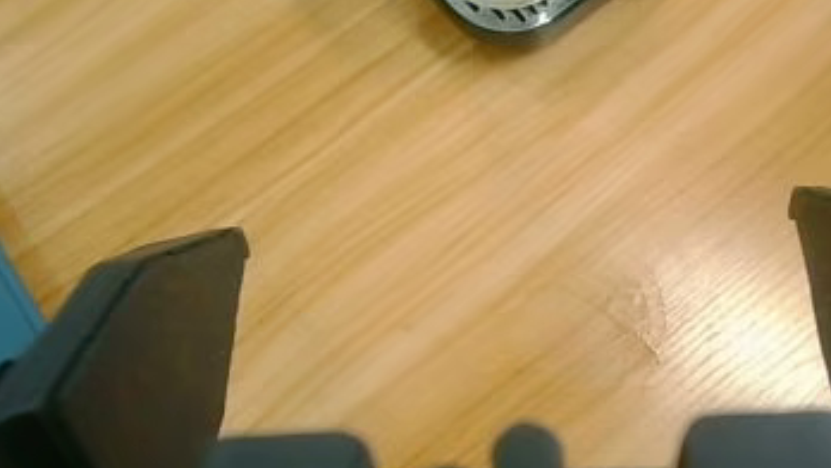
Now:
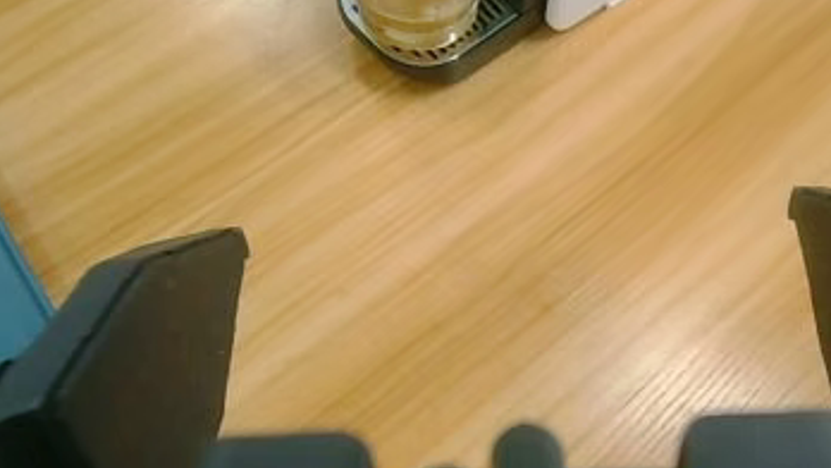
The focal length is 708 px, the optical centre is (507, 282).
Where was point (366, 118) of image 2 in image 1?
[431, 93]
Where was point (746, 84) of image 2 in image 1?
out of view
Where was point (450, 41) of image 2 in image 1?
out of view
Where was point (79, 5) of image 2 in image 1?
out of view
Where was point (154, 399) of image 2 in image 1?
on the gripper
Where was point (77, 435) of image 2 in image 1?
on the gripper
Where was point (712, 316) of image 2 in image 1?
out of view
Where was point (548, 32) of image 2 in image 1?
out of view
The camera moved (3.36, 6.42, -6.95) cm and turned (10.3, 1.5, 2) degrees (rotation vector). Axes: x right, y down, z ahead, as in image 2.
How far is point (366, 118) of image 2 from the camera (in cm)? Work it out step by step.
Same point in image 1: (431, 93)
Lens distortion: small
With the camera's turn undone = (431, 93) rotated by (-10.3, -1.5, -2) degrees = (411, 227)
Disparity in y = 227 − 118 = 109 px
Pixels from centre = 227 − 282 = -55 px
Depth = (focal length × move down − pixels from centre × move ahead) / disparity = (708 × 6.42 − (-55) × (-6.95)) / 109 = (4545.36 − 382.25) / 109 = 4163.11 / 109 = 38.2 cm
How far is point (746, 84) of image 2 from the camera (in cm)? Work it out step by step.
Same point in image 1: out of view, so can't triangulate
Depth by eye ≈ 41.8 cm
